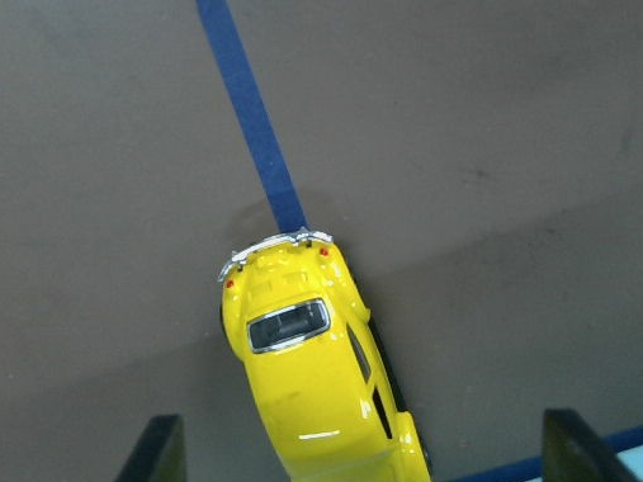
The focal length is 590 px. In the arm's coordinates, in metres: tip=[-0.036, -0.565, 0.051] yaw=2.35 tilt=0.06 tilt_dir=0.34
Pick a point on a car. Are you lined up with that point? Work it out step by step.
Car: pixel (320, 384)
Going straight down, the gripper lands at: (356, 390)
Error right in the picture ≈ -0.011 m
Error up in the picture ≈ 0.001 m
Picture right, in the arm's axes = (cos(yaw), sin(yaw)) = (cos(2.35), sin(2.35)) = (-0.703, 0.711)
Picture up, in the arm's axes = (-sin(yaw), cos(yaw)) = (-0.711, -0.703)
Move = error right × picture right + error up × picture up = -0.011 × (-0.703, 0.711) + 0.001 × (-0.711, -0.703) = (0.007, -0.009) m
Goal = tip + move = (-0.036, -0.565) + (0.007, -0.009) = (-0.029, -0.574) m
Length of the move = √(0.007² + (-0.009)²) = 0.011 m
Lined up (within 0.02 m)? 0.011 < 0.02, so yes
